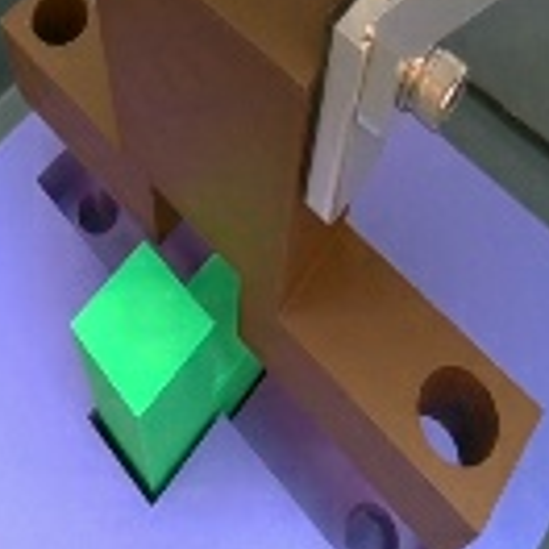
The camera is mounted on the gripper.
The spot at (97, 272) is how far from the camera?
[a] 0.459 metres [b] 0.248 metres
b
Camera distance of the spot at (501, 480)?
[a] 0.165 metres [b] 0.089 metres [c] 0.574 metres [d] 0.308 metres
a
What depth does the camera see the spot at (68, 39) at?
[a] 0.422 metres [b] 0.222 metres
b
Compute the depth of the spot at (143, 355) in camera coordinates.
[a] 0.181 metres [b] 0.103 metres
a
does the spot at (10, 434) exceed 0.5 metres in distance from the camera
[a] Yes [b] No
b
what is distance of the spot at (388, 293) to the camera
[a] 0.071 metres [b] 0.113 metres [c] 0.180 metres [d] 0.287 metres
c
